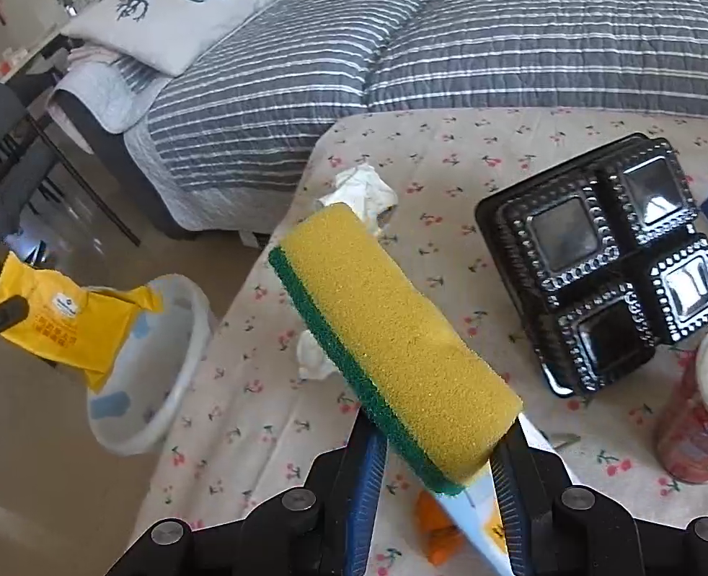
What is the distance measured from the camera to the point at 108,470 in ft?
2.517

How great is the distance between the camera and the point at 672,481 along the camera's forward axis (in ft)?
0.541

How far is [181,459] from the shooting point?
307mm

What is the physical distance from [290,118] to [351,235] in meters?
0.468

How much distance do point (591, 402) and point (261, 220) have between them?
2.180 ft

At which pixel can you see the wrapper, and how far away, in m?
(68, 326), 0.287 m

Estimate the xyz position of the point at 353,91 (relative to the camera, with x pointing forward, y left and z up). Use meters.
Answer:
(0.490, 0.008, 0.231)

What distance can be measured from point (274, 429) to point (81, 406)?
3.012 feet

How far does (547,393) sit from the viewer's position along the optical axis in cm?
22.3

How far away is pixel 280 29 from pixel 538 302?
646 millimetres

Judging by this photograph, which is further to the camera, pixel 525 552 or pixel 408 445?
pixel 408 445

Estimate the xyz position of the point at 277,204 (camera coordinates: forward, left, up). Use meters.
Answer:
(0.709, 0.126, 0.134)

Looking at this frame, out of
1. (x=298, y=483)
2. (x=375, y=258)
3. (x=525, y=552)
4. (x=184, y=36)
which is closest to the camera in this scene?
(x=525, y=552)

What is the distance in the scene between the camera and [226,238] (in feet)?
3.356

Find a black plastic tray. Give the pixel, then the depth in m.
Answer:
(616, 256), 0.181 m

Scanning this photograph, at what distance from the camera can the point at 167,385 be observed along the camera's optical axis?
519mm

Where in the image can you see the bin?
(175,364)

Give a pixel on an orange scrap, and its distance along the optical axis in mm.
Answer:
[435, 531], 196 mm

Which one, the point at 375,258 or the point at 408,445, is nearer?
the point at 408,445

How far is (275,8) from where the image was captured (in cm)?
78.3

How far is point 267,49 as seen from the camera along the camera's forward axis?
1.924 ft
